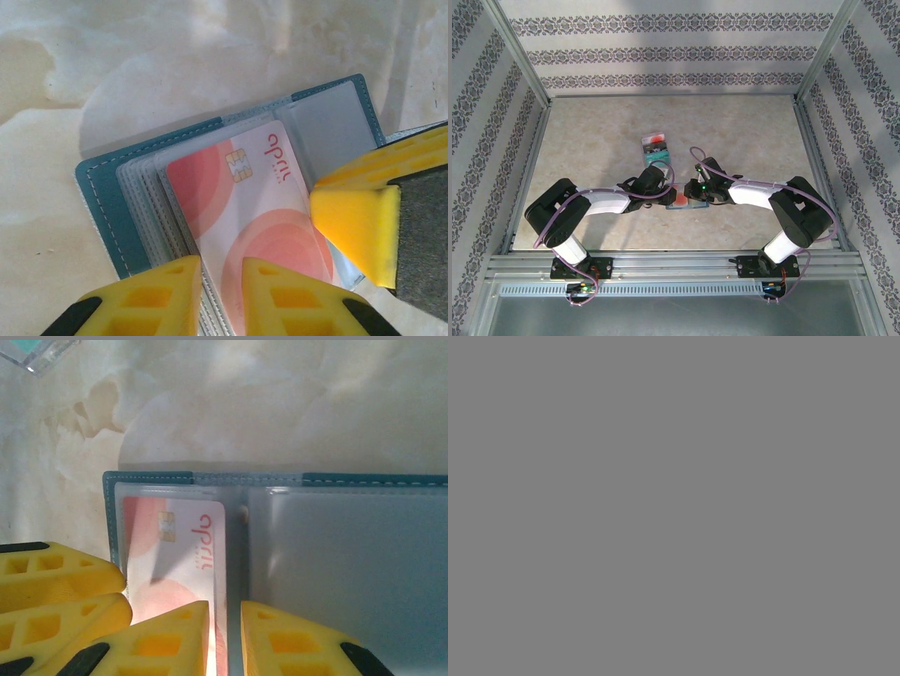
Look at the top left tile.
Q1. What is the depth gap between the gripper fingertips and the pink-and-white credit card seen at [245, 203], along the approach direction only?
A1. 0.8 inches

Q2. what correction lines the end effector up with the pink-and-white credit card seen at [245, 203]? horizontal and vertical
A2. 0.3 inches to the right, then 0.6 inches up

